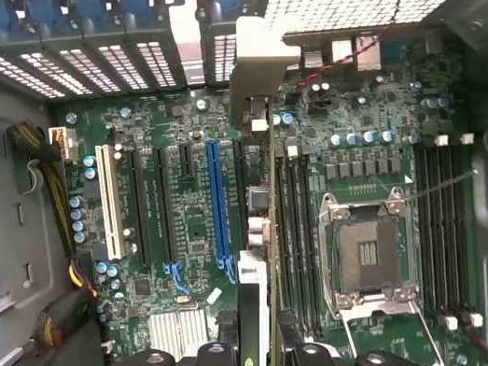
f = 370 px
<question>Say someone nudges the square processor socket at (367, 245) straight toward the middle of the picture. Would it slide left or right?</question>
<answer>left</answer>
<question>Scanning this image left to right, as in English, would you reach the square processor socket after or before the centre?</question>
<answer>after</answer>
